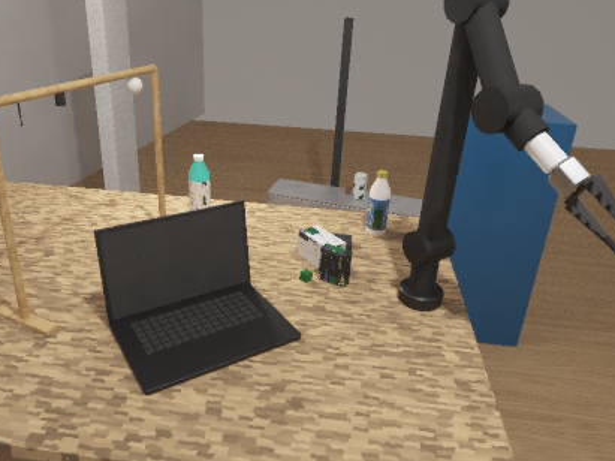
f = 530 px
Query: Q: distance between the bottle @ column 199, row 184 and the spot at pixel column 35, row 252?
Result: 0.49 m
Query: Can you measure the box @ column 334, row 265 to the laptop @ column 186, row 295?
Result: 0.36 m
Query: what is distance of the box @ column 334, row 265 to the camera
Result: 1.31 m
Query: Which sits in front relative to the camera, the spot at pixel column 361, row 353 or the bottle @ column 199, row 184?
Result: the spot at pixel column 361, row 353
